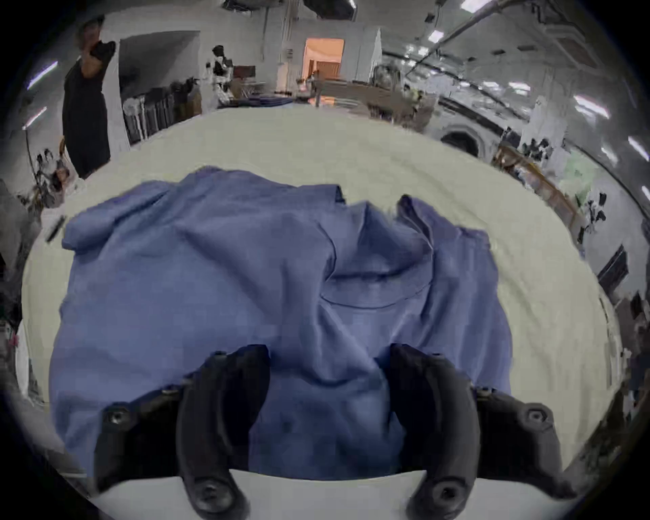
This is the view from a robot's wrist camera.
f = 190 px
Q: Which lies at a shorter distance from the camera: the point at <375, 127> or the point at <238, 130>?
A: point at <238, 130>
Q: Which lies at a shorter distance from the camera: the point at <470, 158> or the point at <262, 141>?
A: point at <262, 141>
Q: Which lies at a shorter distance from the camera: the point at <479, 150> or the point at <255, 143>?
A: point at <255, 143>
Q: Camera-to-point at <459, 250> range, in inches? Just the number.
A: 7.1
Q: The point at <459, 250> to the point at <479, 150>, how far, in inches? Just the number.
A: 59.3
